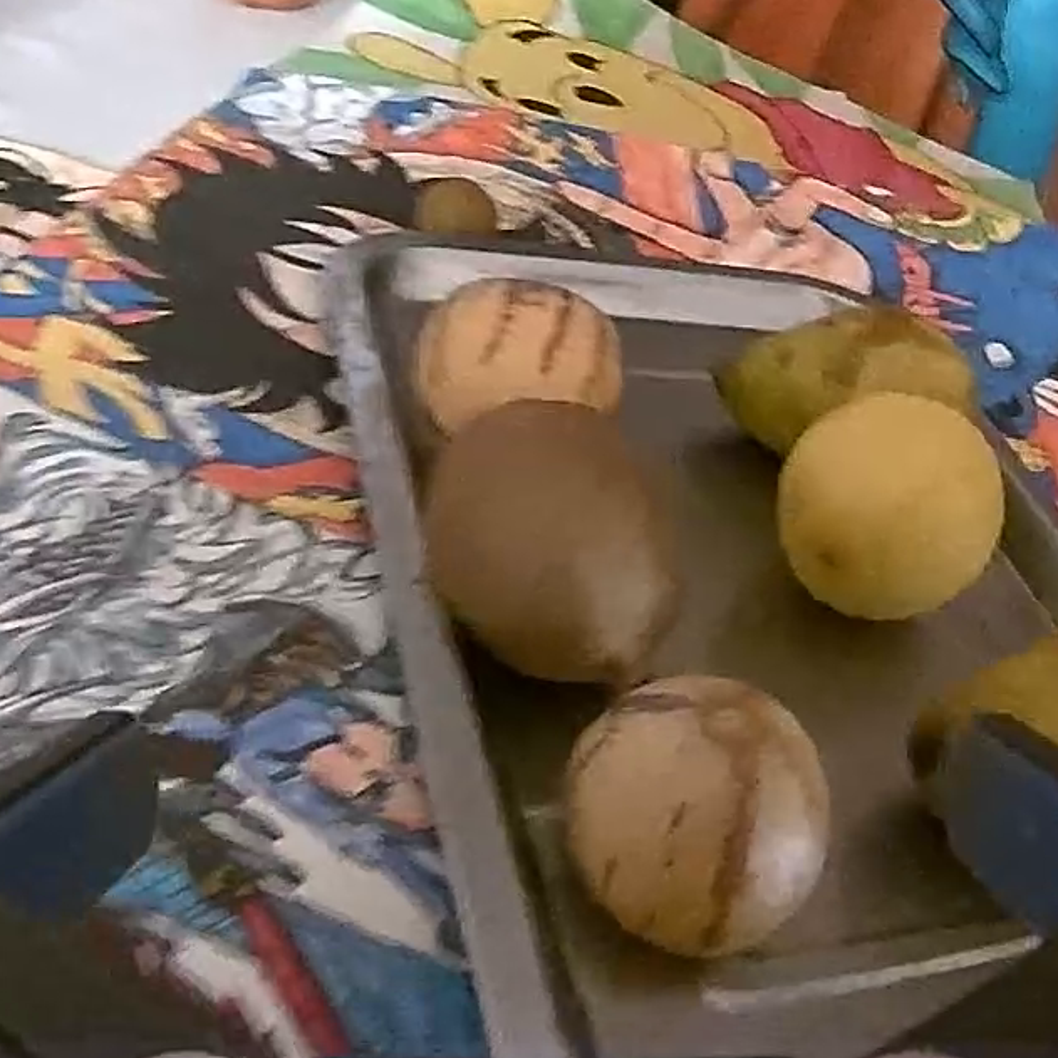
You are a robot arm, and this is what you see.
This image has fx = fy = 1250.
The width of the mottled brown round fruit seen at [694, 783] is 0.045 m.
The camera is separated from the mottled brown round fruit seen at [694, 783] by 0.202 m.
